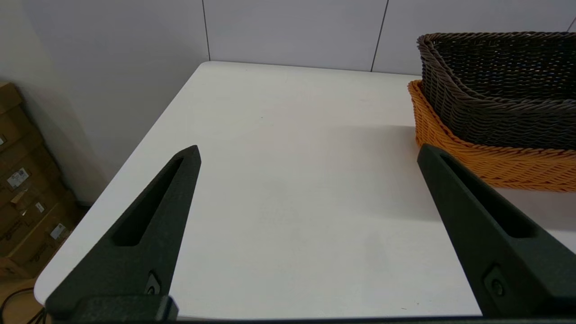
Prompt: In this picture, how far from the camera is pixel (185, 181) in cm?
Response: 10.0cm

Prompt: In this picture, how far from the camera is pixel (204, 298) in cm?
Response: 26.9cm

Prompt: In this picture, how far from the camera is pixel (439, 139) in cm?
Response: 36.6cm

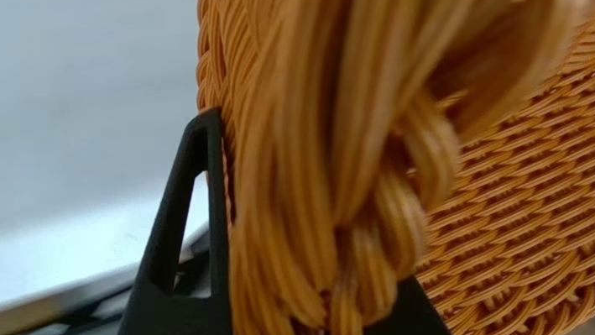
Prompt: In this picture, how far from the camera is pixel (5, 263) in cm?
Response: 33.6cm

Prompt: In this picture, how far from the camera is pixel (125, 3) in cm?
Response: 29.9cm

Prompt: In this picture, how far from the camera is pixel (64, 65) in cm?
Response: 29.7cm

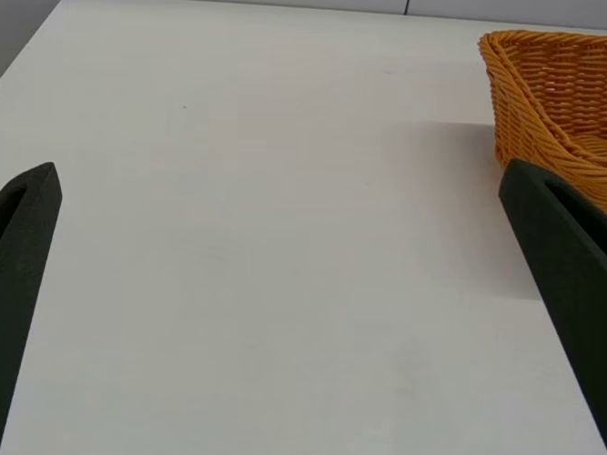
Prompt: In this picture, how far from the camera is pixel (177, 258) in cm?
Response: 37.3cm

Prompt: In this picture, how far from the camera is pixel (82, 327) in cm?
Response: 32.4cm

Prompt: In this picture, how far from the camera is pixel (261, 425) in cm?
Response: 29.7cm

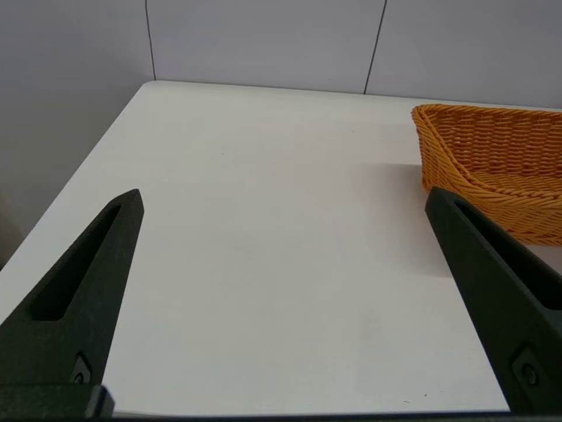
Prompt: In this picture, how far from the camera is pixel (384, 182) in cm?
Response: 50.2cm

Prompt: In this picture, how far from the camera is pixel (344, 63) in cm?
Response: 68.9cm

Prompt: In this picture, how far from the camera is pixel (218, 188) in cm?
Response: 45.5cm

